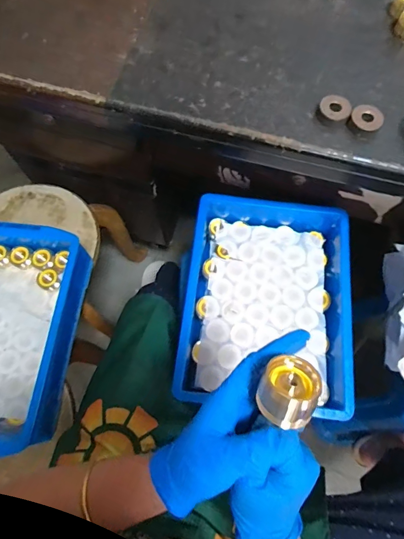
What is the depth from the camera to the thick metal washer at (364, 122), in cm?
46.7
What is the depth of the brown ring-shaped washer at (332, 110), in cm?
47.6
